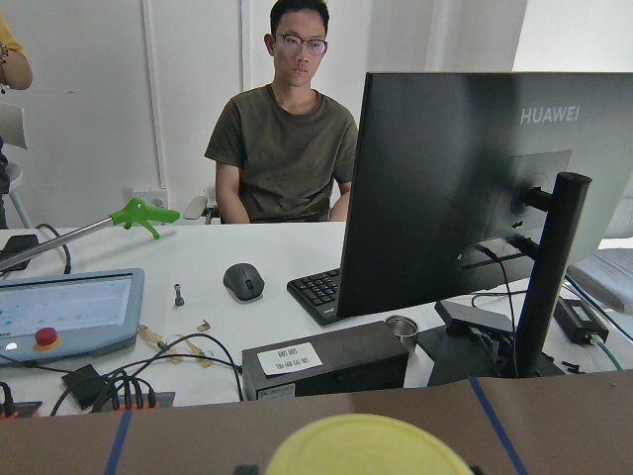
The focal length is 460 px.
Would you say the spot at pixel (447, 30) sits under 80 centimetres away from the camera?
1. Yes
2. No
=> 2.
